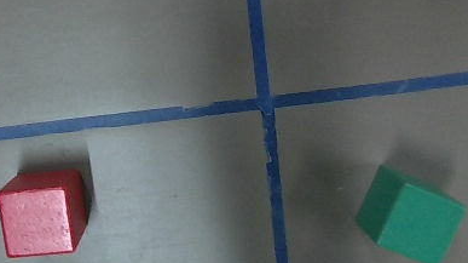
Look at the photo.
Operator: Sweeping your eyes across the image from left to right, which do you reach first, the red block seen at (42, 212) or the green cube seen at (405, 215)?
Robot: the red block
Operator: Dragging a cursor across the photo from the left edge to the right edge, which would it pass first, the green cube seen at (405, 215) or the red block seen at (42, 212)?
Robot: the red block
